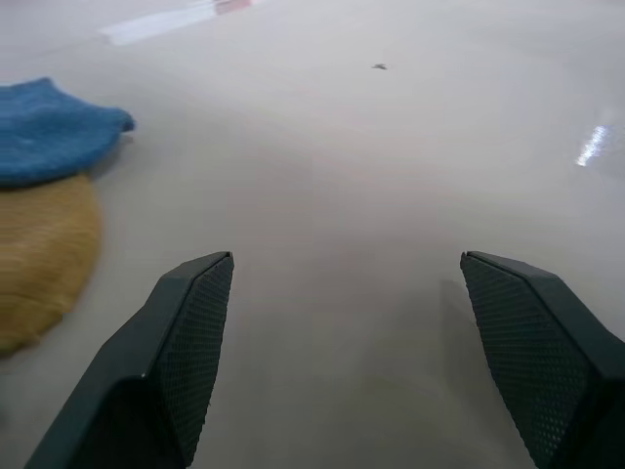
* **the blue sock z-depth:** 6.5 in
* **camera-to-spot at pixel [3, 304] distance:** 4.0 in
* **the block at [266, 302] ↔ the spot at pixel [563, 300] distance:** not in frame
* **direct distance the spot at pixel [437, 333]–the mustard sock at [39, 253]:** 4.6 in
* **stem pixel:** not visible
